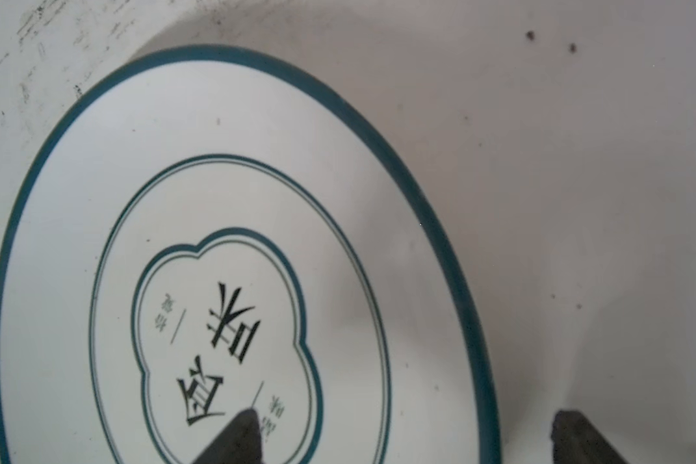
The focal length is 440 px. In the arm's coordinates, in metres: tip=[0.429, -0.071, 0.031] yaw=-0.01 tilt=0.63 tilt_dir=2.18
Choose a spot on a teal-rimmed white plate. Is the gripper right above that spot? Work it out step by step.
Teal-rimmed white plate: pixel (228, 266)
Going straight down, the gripper lands at: (421, 402)
Offset right in the image ≈ -0.063 m
Offset up in the image ≈ 0.028 m
Image right, in the arm's axes = (cos(yaw), sin(yaw)) = (cos(-0.01), sin(-0.01)) = (1.000, -0.010)
Image up, in the arm's axes = (-sin(yaw), cos(yaw)) = (0.010, 1.000)
Move = offset right × image right + offset up × image up = -0.063 × (1.000, -0.010) + 0.028 × (0.010, 1.000) = (-0.063, 0.029) m
New position = tip + move = (0.429, -0.071) + (-0.063, 0.029) = (0.366, -0.042) m
Distance to move = √((-0.063)² + 0.029²) = 0.069 m
Lined up (within 0.02 m)? 0.069 ≥ 0.02, so no
